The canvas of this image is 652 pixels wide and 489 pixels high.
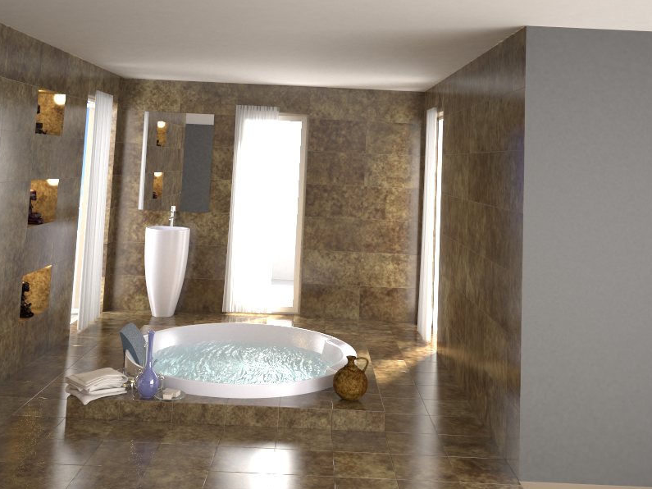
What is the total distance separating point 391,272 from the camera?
7932 millimetres

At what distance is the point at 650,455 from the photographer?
4.19 m

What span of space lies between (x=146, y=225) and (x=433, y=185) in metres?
3.15

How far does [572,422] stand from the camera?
417 centimetres

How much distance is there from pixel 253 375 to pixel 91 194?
251cm

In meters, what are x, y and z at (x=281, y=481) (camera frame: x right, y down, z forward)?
(-0.23, 1.20, 4.04)

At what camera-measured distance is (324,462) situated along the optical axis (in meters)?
4.30

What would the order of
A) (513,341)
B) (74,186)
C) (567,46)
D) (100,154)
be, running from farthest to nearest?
(100,154) → (74,186) → (513,341) → (567,46)

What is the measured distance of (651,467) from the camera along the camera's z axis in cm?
420

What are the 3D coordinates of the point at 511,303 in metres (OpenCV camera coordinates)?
(1.08, 0.33, 4.30)

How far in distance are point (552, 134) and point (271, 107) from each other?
4233 mm

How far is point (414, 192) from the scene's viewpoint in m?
7.84

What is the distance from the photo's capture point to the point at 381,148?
7.78m

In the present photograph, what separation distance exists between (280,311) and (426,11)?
4.93 metres

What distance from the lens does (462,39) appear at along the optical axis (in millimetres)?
4449

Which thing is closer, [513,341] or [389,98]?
[513,341]

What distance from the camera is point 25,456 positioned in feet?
13.7

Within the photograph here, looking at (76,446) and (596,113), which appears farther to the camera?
(76,446)

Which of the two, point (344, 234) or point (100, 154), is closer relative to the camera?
point (100, 154)

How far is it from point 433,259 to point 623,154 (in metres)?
3.81

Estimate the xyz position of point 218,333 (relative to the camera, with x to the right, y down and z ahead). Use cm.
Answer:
(-94, 75, 650)

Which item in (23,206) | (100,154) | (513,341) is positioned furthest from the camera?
(100,154)

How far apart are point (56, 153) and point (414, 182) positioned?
3.78 metres
